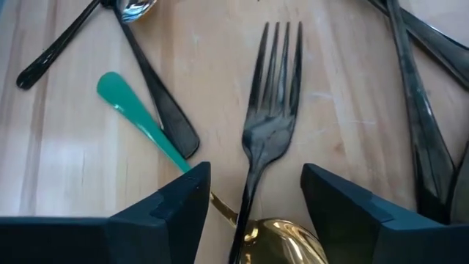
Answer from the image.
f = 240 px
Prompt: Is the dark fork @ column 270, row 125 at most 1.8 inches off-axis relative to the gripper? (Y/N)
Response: Y

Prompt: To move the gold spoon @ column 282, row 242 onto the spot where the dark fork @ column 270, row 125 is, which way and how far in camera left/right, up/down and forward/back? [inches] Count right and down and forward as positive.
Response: (-0.1, -2.0, 0.7)

